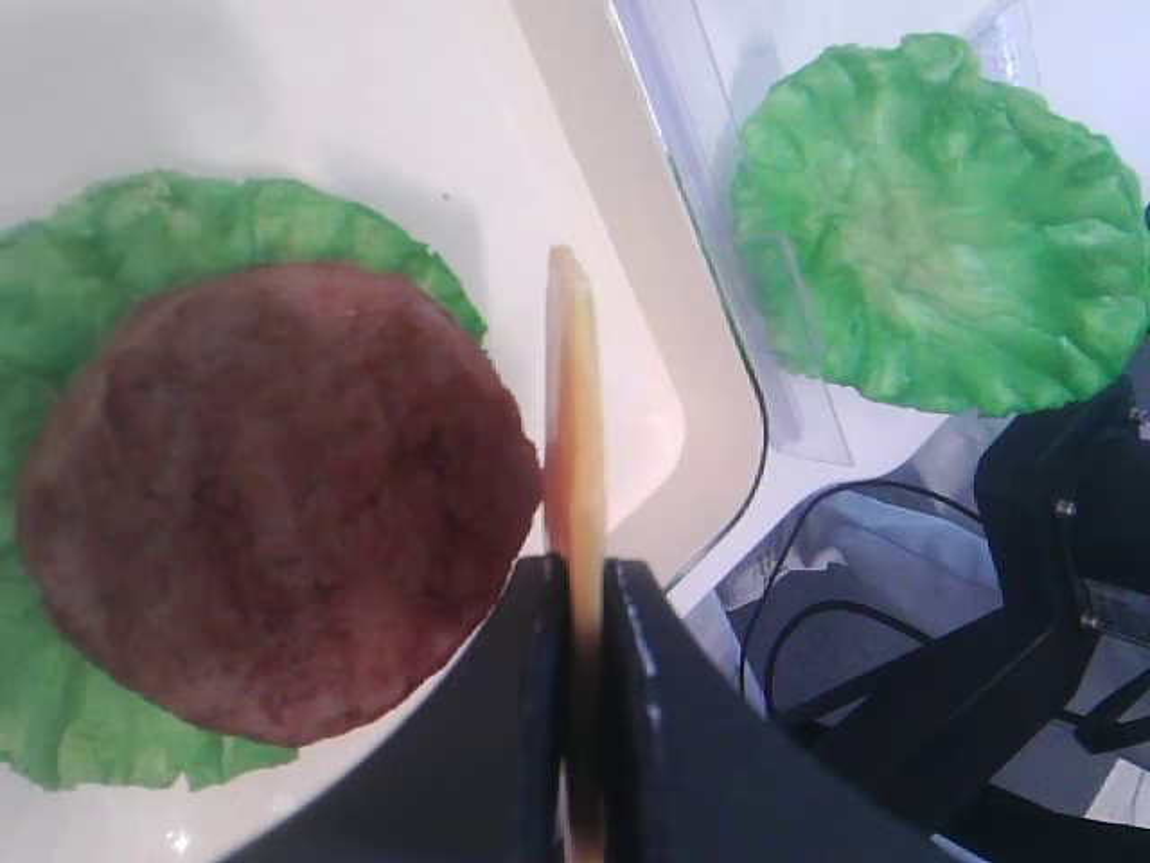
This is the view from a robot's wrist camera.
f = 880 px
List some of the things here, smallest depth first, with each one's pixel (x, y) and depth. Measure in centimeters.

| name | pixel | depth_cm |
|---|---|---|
| green lettuce leaf | [67, 277] | 15.1 |
| brown meat patty | [277, 502] | 15.6 |
| white tray | [442, 117] | 20.3 |
| green lettuce leaf | [915, 227] | 24.1 |
| clear plastic container | [703, 67] | 24.7 |
| white tray | [1086, 62] | 36.2 |

